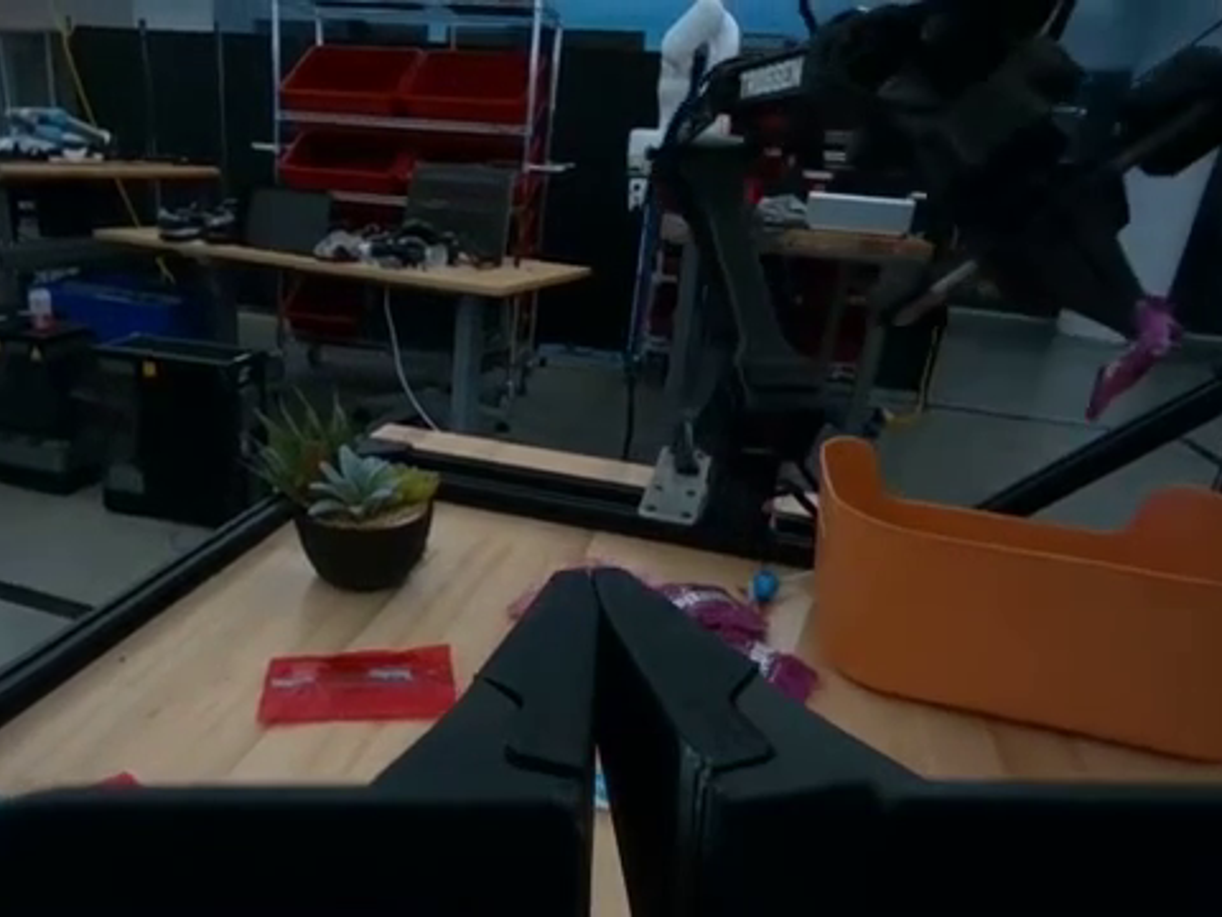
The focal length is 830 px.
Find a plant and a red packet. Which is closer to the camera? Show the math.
Plant: pixel (309, 436), depth ≈ 58.0 cm
Red packet: pixel (355, 686), depth ≈ 48.6 cm
Depths: 48.6 < 58.0
Closer: red packet
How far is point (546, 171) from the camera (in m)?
3.487
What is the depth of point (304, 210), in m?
2.935
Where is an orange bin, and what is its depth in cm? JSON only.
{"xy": [1101, 635], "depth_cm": 45.4}
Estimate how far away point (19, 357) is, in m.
2.609
